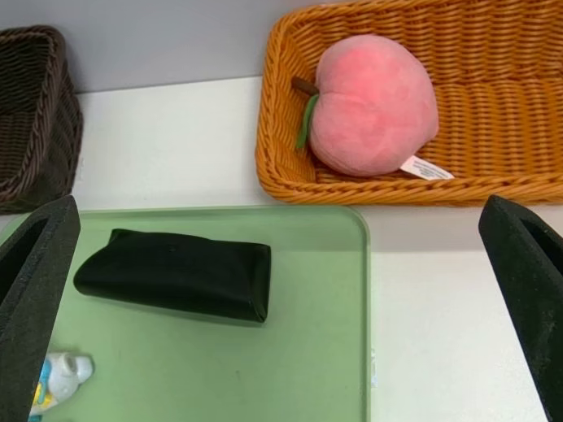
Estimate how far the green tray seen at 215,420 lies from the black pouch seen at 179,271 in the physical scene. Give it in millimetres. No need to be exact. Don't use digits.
One hundred twenty-seven millimetres.

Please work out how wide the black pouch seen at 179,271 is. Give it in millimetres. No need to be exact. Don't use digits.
Sixty-five millimetres.

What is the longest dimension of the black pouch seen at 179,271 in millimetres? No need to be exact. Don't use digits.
One hundred seventy millimetres.

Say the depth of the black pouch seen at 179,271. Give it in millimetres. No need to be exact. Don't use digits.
Four hundred fifty-four millimetres.

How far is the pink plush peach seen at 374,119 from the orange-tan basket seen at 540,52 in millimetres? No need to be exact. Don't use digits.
One hundred eighty-three millimetres.

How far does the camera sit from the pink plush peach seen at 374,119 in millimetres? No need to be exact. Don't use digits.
Four hundred eleven millimetres.

